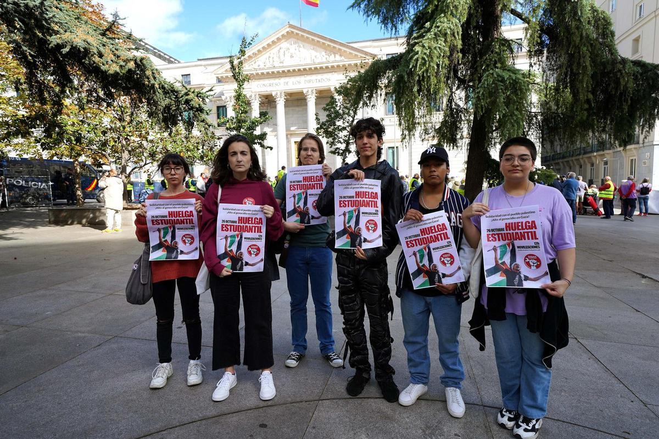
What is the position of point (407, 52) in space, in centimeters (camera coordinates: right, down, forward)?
(190, -406, 912)

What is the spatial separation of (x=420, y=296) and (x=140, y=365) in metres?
2.61

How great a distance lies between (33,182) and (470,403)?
95.7ft

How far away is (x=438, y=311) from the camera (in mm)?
2674

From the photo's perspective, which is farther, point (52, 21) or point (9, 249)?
point (9, 249)

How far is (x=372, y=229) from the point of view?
9.16 feet

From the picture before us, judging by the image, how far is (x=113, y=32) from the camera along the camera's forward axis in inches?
341

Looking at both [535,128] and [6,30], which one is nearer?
[6,30]

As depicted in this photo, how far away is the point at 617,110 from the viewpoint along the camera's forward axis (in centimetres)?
952

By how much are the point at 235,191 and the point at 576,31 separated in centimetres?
957

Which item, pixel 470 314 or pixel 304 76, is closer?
pixel 470 314

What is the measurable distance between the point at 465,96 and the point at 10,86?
17.1 m

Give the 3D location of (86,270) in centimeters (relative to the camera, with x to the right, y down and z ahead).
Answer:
(-460, 97, 711)

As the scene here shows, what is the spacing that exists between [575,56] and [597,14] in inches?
52.0

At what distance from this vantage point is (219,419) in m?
2.64

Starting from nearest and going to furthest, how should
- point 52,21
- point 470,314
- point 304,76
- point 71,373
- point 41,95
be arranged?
1. point 71,373
2. point 470,314
3. point 52,21
4. point 41,95
5. point 304,76

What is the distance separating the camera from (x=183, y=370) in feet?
11.0

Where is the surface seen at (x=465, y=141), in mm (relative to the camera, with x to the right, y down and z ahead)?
(4232, -2410, 11656)

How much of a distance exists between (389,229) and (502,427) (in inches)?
60.3

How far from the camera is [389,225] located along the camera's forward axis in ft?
9.37

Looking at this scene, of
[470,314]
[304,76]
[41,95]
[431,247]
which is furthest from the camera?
[304,76]

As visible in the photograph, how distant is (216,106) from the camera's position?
49219 millimetres

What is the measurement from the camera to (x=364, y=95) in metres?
11.0
